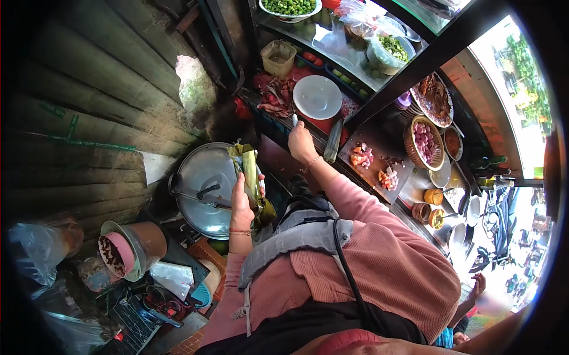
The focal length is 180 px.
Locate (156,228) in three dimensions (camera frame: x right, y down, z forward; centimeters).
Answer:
(-47.9, 20.3, 56.0)

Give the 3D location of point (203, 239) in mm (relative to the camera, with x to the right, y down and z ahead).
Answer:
(-484, 398, 1019)

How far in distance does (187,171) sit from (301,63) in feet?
1.922

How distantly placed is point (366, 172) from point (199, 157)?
59.3 cm

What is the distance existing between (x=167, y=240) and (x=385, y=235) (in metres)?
0.727

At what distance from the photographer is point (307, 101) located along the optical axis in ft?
1.789

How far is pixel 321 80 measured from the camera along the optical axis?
0.526 metres

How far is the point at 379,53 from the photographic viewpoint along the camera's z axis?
0.978 ft

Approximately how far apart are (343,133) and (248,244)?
447mm

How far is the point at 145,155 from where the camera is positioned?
1.519 ft

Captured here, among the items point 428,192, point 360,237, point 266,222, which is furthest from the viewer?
point 428,192

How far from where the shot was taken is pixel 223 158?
0.630 metres

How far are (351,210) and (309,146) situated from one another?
0.193 m

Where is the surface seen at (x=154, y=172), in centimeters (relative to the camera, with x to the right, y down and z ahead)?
(-47.6, -1.2, 56.1)

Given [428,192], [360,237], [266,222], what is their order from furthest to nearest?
[428,192] > [266,222] > [360,237]

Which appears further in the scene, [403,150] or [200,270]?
[200,270]

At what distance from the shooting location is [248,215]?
42.6 centimetres

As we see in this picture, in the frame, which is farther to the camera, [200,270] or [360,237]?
[200,270]

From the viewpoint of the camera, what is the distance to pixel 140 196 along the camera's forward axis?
1.843ft

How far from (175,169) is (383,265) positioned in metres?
0.769

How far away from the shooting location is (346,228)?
0.819ft

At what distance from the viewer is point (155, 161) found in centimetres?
53.1
